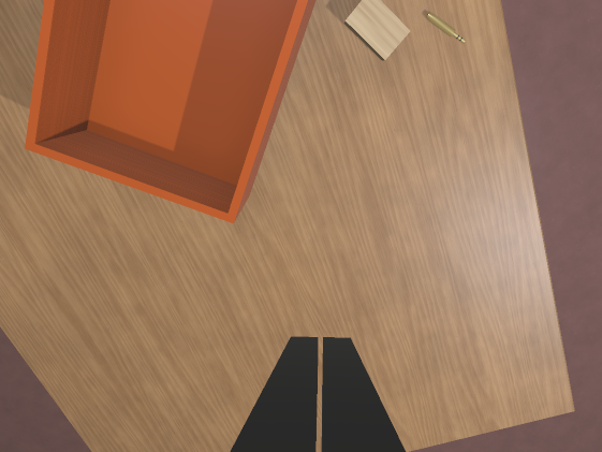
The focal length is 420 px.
Input: Work out which of the spot at pixel (552,77) and the plug near (444,27) is closer to the camera. Reply in plain English.
Output: The plug near (444,27) is closest.
Input: How far back from the lens is the bin near (167,77)? Reply in plain English.
Output: I'd estimate 41cm.
Input: farther from camera: the spot at pixel (155,340) or the spot at pixel (437,126)? Reply in plain English.
Output: It would be the spot at pixel (155,340).
Input: depth from camera for the block near (377,26)
Reply in plain English.
Output: The block near (377,26) sits about 37cm away.
Input: Going by depth from the camera, is the spot at pixel (54,38) the nearer one relative to the spot at pixel (304,105)?
Output: Yes
Input: Depth reading at the spot at pixel (512,307)? Reply in plain English.
Output: Roughly 48cm from the viewpoint.
Input: I want to know how far the spot at pixel (54,38) is from the bin near (167,77). Reply in plain English.
Output: The distance is about 10cm.
